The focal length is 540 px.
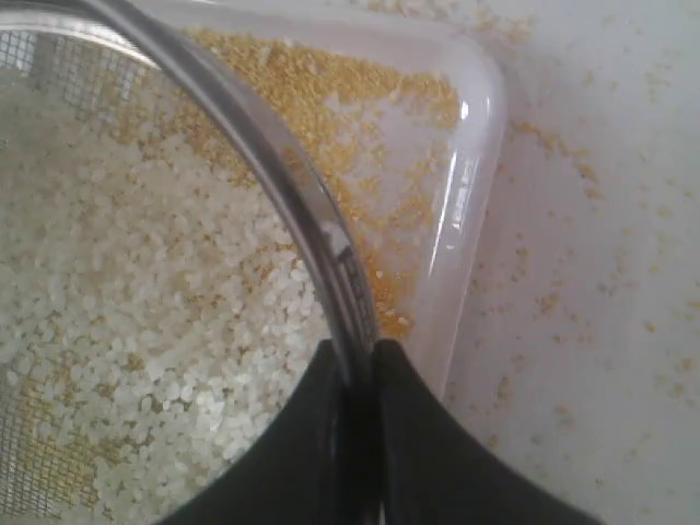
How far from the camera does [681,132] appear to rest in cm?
18.2

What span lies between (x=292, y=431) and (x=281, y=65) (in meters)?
0.158

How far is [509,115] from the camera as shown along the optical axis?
0.195 m

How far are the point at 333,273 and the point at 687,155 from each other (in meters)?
0.150

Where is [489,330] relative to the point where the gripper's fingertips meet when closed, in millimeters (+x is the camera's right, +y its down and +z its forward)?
(50, 0, 79)

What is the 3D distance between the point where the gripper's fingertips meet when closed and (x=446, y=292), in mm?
88

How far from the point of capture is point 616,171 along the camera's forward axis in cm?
18.7

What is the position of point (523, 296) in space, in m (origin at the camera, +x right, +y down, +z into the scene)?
(0.063, 0.020, 0.196)

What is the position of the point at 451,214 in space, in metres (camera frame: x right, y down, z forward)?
(0.038, -0.009, 0.198)

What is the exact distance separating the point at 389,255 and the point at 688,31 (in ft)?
0.410

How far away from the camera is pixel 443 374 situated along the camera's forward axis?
0.661 ft

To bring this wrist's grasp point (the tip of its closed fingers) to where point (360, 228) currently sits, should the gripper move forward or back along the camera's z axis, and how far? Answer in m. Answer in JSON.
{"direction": "forward", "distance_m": 0.083}

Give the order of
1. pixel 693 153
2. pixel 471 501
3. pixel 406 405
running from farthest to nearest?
pixel 693 153 → pixel 406 405 → pixel 471 501

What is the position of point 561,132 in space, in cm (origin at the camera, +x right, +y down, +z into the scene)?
(7.5, -3.8, 19.1)

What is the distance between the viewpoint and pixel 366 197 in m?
0.203

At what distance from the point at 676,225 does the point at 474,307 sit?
7.3cm

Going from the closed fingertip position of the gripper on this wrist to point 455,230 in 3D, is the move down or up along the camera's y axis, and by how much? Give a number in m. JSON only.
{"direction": "up", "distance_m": 0.037}

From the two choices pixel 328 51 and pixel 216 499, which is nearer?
pixel 216 499

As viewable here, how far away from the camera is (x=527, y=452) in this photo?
7.80 inches

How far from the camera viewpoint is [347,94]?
203mm

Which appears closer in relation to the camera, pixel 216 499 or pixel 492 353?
pixel 216 499

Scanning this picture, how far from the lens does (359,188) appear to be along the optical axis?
204 mm

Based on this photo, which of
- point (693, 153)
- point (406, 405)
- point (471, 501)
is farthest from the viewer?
point (693, 153)

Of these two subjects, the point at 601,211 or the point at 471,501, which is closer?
the point at 471,501

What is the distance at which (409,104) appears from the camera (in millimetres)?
198

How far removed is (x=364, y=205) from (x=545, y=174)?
66 mm

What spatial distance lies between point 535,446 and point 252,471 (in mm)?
156
